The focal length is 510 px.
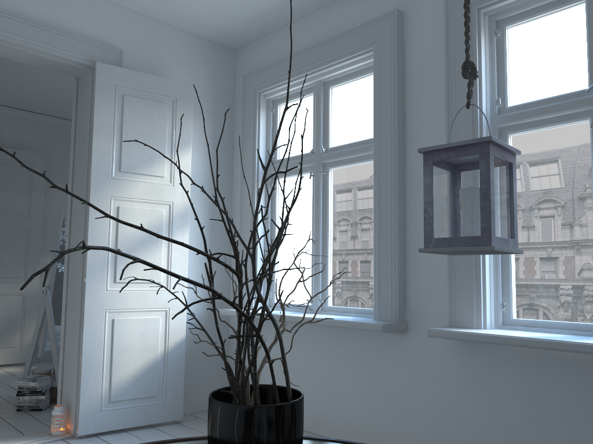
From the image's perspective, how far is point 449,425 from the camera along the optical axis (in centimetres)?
260

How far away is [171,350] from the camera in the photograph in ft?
11.3

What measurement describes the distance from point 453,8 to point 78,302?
277 centimetres

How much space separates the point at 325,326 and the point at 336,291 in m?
0.40

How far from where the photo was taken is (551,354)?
7.48 ft

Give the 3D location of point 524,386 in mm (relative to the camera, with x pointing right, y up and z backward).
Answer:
(1044, -712, -2352)

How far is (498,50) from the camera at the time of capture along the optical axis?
261cm

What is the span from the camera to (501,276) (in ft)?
8.25

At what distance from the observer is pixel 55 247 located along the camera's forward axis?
12.9ft

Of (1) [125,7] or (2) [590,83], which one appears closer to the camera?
(2) [590,83]

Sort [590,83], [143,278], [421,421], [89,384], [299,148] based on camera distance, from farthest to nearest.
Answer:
[299,148] > [143,278] > [89,384] > [421,421] > [590,83]

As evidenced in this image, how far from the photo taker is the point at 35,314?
565 cm

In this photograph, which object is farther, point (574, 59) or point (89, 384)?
point (89, 384)

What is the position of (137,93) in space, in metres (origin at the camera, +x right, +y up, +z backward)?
(-1.06, 0.92, -3.43)

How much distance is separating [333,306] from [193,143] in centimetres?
161

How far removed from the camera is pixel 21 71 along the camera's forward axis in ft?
15.3

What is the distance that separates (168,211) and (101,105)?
797mm

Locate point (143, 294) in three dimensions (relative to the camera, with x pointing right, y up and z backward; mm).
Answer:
(-998, -414, -3359)

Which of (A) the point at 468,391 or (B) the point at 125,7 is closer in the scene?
(A) the point at 468,391

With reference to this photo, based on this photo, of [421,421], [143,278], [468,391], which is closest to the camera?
[468,391]

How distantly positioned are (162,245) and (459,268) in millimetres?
1936

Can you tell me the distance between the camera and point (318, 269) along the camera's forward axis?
3.37 metres

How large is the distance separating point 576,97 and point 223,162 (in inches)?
98.3
